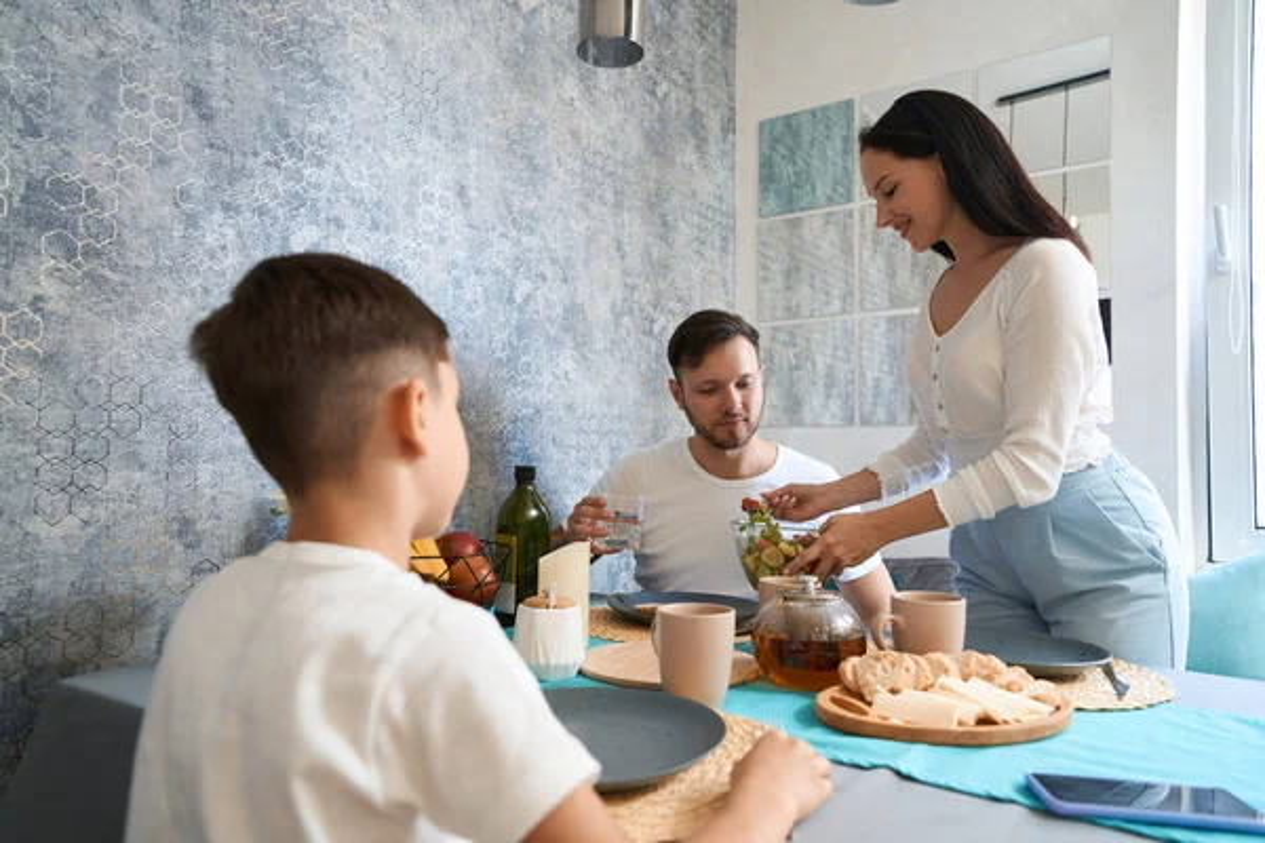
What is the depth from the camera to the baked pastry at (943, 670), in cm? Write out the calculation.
Edge pixels: (930, 673), (959, 666)
True span parallel to the image plane: about 3.3 cm
Span in the image = sqrt((959 - 930)^2 + (673 - 666)^2) = 30 px
Focal length: about 870 px
Distance = focal length * true span / span in the image = 870 * 3.3 / 30 = 95.7 cm
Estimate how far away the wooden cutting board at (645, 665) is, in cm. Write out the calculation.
Edge pixels: (580, 666), (758, 666)
True span parallel to the image plane: about 23.6 cm
Span in the image = 758 - 580 = 178 px
Distance = focal length * true span / span in the image = 870 * 23.6 / 178 = 115.3 cm
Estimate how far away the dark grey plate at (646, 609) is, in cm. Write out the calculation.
Edge pixels: (606, 601), (756, 615)
True span parallel to the image plane: about 26.5 cm
Span in the image = sqrt((756 - 606)^2 + (615 - 601)^2) = 151 px
Distance = focal length * true span / span in the image = 870 * 26.5 / 151 = 152.7 cm
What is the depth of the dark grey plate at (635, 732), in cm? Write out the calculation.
Edge pixels: (566, 729), (726, 724)
True span parallel to the image plane: about 15.9 cm
Span in the image = sqrt((726 - 566)^2 + (729 - 724)^2) = 160 px
Distance = focal length * true span / span in the image = 870 * 15.9 / 160 = 86.5 cm
